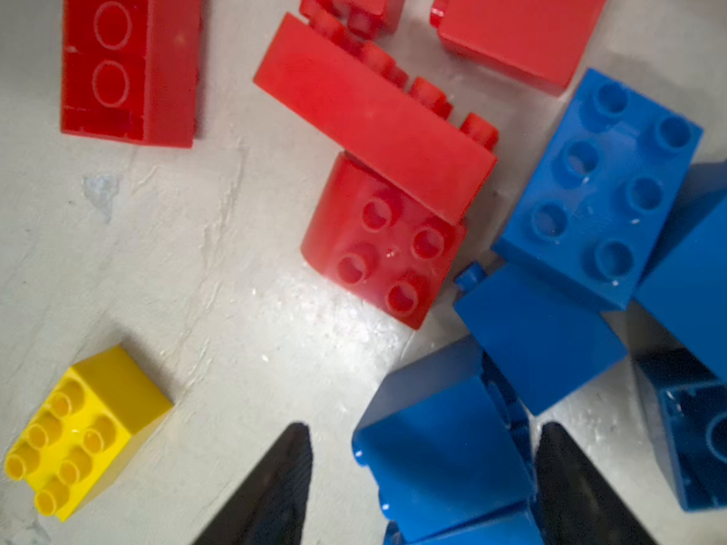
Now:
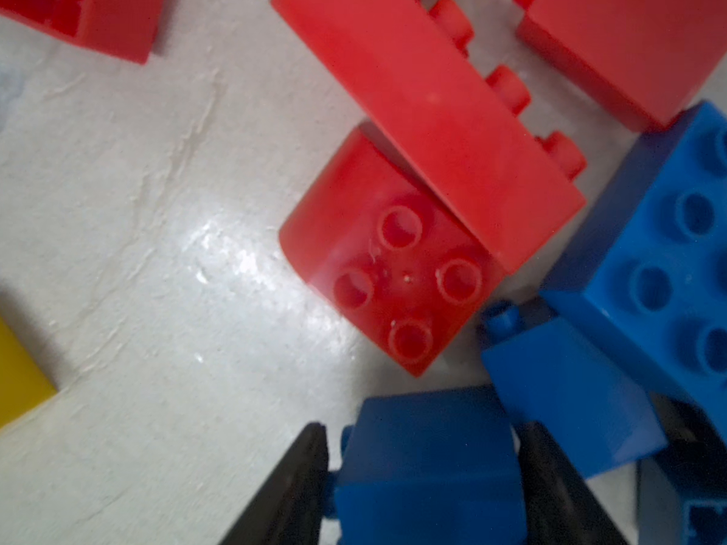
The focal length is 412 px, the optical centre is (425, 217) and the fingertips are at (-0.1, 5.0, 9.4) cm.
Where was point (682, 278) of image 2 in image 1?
[584, 210]
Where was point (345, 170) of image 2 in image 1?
[337, 186]
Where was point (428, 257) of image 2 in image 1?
[402, 233]
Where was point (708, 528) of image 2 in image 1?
[695, 415]
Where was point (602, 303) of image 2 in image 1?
[520, 242]
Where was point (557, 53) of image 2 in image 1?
[472, 54]
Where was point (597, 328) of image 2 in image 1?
[530, 263]
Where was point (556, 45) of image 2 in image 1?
[464, 48]
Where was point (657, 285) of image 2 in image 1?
[557, 218]
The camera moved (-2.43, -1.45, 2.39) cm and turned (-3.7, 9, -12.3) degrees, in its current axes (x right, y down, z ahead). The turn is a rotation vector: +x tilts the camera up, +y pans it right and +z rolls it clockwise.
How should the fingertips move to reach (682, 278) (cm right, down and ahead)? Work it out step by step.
Match in image 1: (584, 210)
Lens distortion: small
Corrected for the turn = (584, 210) rotated by (3.7, -9, 12.3) degrees = (515, 210)
Disparity in x = 515 - 682 = -167 px
Pixels from centre = 515 - 425 = 90 px
Depth = (focal length · move right - pixels from centre · move ahead) / disparity = (412 · (-2.43) - 90 · 2.39) / (-167) = (-1001.16 - 215.1) / (-167) = -1216.26 / (-167) = 7.3 cm
Right of the camera = (x - centre x) · depth / focal length = (682 - 425) · 7.3 / 412 = 4.6 cm
Down from the camera = (y - centre y) · depth / focal length = (278 - 217) · 7.3 / 412 = 1.1 cm
Offset = (right, down, depth) - fingertips = (4.6, 1.1, 7.3) - (-0.1, 5.0, 9.4) = (4.7, -3.9, -2.1) cm
Is that point where the fingertips would close? no
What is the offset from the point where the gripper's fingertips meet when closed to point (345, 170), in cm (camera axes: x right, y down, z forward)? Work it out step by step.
Match in image 1: (337, 186)
Lens distortion: small
Corrected for the turn = (337, 186) rotated by (3.7, -9, 12.3) degrees = (278, 131)
Disparity in x = 278 - 345 = -67 px
Pixels from centre = 278 - 425 = -147 px
Depth = (focal length · move right - pixels from centre · move ahead) / disparity = (412 · (-2.43) - (-147) · 2.39) / (-67) = (-1001.16 - (-351.33)) / (-67) = -649.83 / (-67) = 9.7 cm
Right of the camera = (x - centre x) · depth / focal length = (345 - 425) · 9.7 / 412 = -1.9 cm
Down from the camera = (y - centre y) · depth / focal length = (170 - 217) · 9.7 / 412 = -1.1 cm
Offset = (right, down, depth) - fingertips = (-1.9, -1.1, 9.7) - (-0.1, 5.0, 9.4) = (-1.8, -6.1, 0.3) cm
Is that point where the fingertips would close? no
